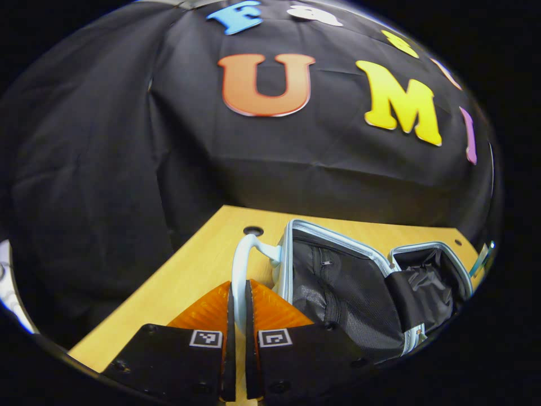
does the camera sit more than 690 millimeters from the wooden table at (187, 270)
No
How far does the camera sit from the small light-blue suitcase at (333, 265) in millimetres? Roughly is fine. Just the number.
280
camera to the spot at (334, 291) longer than camera to the spot at (184, 182)?
No
